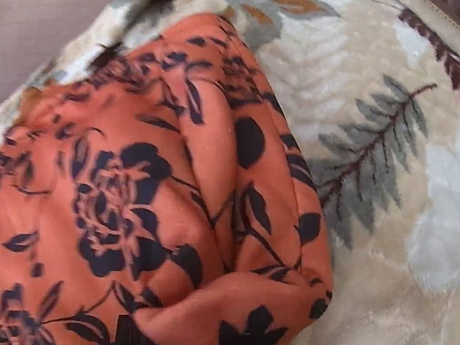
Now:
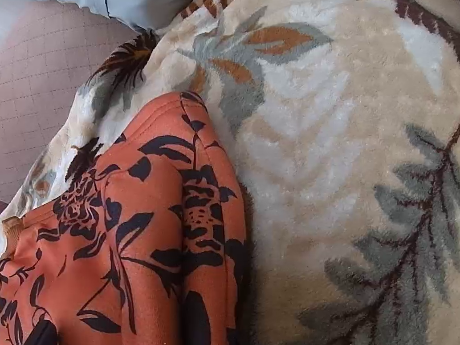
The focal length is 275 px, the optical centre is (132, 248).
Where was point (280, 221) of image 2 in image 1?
[286, 103]
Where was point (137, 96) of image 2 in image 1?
[165, 18]
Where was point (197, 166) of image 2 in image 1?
[230, 57]
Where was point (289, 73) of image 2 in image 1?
[302, 26]
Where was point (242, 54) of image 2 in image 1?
[268, 7]
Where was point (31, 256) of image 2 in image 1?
[47, 121]
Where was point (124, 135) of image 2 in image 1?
[162, 34]
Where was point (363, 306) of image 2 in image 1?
[348, 162]
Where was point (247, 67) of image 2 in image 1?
[270, 17]
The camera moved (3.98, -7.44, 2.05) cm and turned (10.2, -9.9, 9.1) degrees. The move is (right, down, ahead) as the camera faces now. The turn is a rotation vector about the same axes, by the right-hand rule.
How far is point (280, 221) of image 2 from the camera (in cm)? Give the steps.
Same point in image 1: (286, 103)
Lens distortion: too large to triangulate
Depth by eye: about 12.1 cm
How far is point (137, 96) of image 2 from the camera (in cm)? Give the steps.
Same point in image 1: (165, 18)
Lens distortion: too large to triangulate
Depth by eye: about 26.2 cm
